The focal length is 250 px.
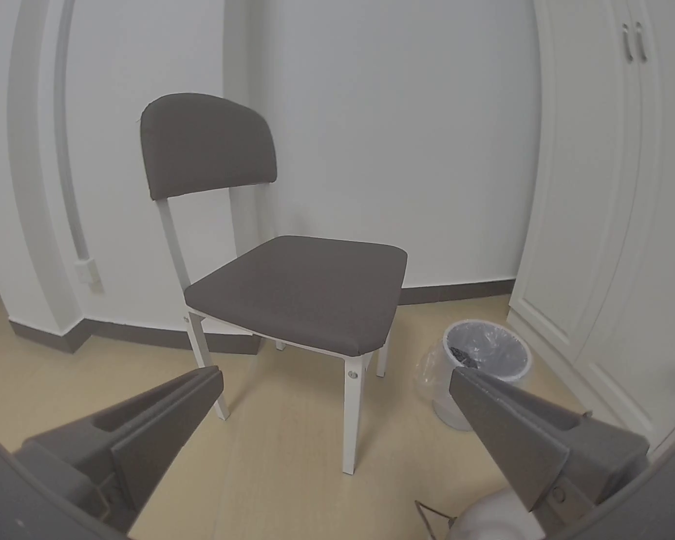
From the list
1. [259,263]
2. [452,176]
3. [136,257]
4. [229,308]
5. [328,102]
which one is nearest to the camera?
[229,308]

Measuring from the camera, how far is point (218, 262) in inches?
28.30

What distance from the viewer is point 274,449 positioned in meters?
0.561

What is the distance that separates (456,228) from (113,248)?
134.2cm

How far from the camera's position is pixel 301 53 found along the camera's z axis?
69.1 cm

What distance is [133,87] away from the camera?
46.9 centimetres

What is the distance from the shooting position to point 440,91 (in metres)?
0.778

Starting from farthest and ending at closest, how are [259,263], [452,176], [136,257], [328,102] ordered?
[452,176] > [328,102] > [136,257] > [259,263]

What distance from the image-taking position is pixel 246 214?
789mm

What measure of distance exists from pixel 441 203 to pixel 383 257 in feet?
1.922

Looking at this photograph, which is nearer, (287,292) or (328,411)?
(287,292)

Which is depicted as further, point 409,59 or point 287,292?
point 409,59

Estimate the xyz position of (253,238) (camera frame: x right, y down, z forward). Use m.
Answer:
(-0.305, -0.113, 0.878)

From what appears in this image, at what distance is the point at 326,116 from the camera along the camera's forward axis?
80.0 centimetres

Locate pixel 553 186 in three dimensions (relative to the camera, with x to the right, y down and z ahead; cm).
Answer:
(74.9, -26.8, 66.7)

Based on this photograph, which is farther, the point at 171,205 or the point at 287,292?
the point at 171,205

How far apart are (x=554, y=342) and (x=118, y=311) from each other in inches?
64.31

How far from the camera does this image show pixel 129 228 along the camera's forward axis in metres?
0.652

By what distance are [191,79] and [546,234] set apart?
4.022 ft

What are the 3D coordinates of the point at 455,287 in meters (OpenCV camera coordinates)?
(0.571, 0.091, 1.155)

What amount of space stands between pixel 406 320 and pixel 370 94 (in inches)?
36.11

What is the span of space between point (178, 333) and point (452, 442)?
3.084 ft

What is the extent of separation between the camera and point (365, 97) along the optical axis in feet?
2.555
